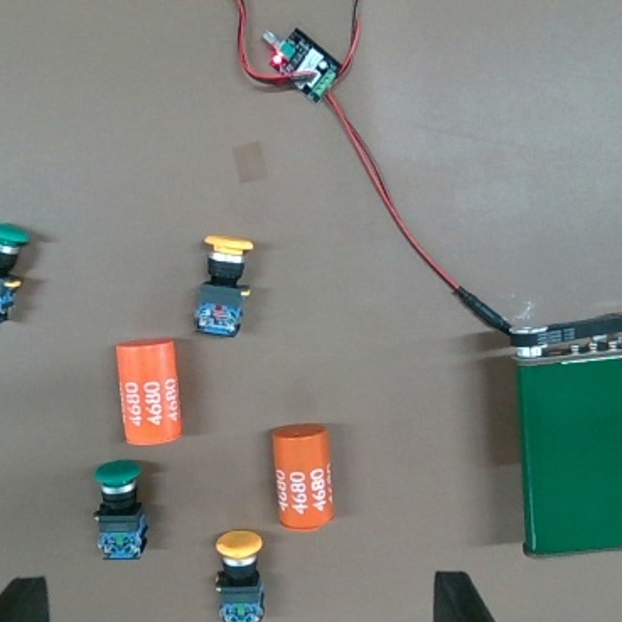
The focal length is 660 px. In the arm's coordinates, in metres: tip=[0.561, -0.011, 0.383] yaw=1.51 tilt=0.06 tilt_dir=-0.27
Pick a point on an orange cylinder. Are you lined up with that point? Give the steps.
Orange cylinder: at (144, 361)
Spot straight below the gripper: (280, 348)
Error right in the image ≈ -0.106 m
Error up in the image ≈ -0.001 m
Image right, in the arm's axes = (cos(yaw), sin(yaw)) = (cos(1.51), sin(1.51)) = (0.061, 0.998)
Image up, in the arm's axes = (-sin(yaw), cos(yaw)) = (-0.998, 0.061)
Move = error right × image right + error up × image up = -0.106 × (0.061, 0.998) + (-0.001) × (-0.998, 0.061) = (-0.005, -0.106) m
Target = tip + move = (0.561, -0.011) + (-0.005, -0.106) = (0.556, -0.117) m
Length of the move = √((-0.005)² + (-0.106)²) = 0.106 m
Lined up (within 0.02 m)? 0.106 ≥ 0.02, so no
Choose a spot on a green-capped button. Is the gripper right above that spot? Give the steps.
Green-capped button: at (115, 474)
Spot straight below the gripper: (280, 348)
Error right in the image ≈ -0.138 m
Error up in the image ≈ -0.098 m
Image right, in the arm's axes = (cos(yaw), sin(yaw)) = (cos(1.51), sin(1.51)) = (0.061, 0.998)
Image up, in the arm's axes = (-sin(yaw), cos(yaw)) = (-0.998, 0.061)
Move = error right × image right + error up × image up = -0.138 × (0.061, 0.998) + (-0.098) × (-0.998, 0.061) = (0.089, -0.144) m
Target = tip + move = (0.561, -0.011) + (0.089, -0.144) = (0.650, -0.155) m
Length of the move = √(0.089² + (-0.144)²) = 0.169 m
Lined up (within 0.02 m)? 0.169 ≥ 0.02, so no
